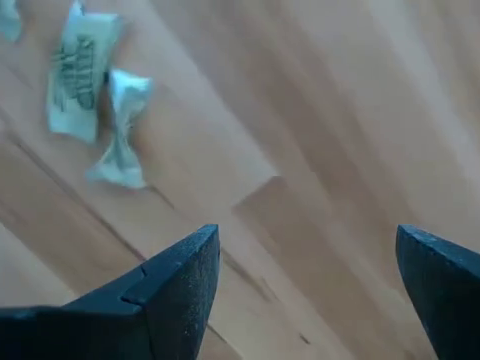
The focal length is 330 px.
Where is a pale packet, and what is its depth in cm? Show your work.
Pixel: (91, 34)
Edges: (51, 64), (103, 77)
Span in the image = sqrt((103 - 51)^2 + (77 - 64)^2) = 54 px
Actual span ≈ 2.5 cm
Depth = focal length * actual span / span in the image = 330 * 2.5 / 54 = 15.3 cm
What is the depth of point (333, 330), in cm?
20.2
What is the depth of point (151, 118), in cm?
16.5
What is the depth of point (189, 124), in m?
0.167
